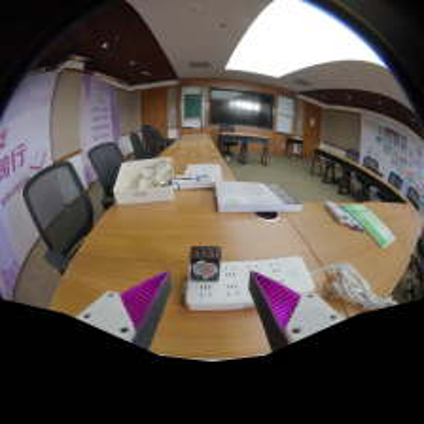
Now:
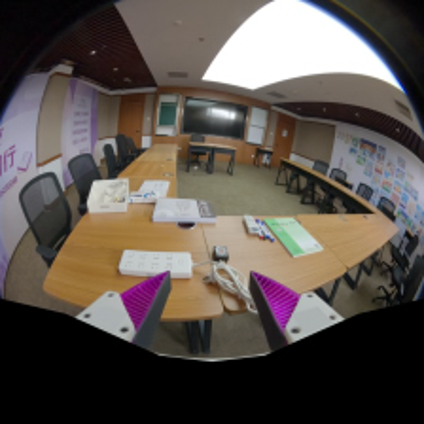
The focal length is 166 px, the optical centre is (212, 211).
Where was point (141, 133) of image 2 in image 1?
[166, 126]
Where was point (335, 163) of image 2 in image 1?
[365, 152]
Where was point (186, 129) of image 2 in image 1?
[213, 121]
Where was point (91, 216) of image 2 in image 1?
[120, 208]
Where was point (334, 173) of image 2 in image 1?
[366, 162]
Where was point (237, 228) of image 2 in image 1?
[324, 217]
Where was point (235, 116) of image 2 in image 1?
[262, 105]
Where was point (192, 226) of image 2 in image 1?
[275, 216]
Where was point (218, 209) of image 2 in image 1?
hidden
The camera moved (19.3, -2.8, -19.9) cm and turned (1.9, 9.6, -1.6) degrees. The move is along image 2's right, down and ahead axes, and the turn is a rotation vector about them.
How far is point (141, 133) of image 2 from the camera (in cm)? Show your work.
Same point in image 1: (166, 126)
Lens distortion: too large to triangulate
Depth ≈ 487.5 cm
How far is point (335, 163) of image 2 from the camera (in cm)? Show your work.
Same point in image 1: (365, 152)
Lens distortion: too large to triangulate
Depth ≈ 419.7 cm
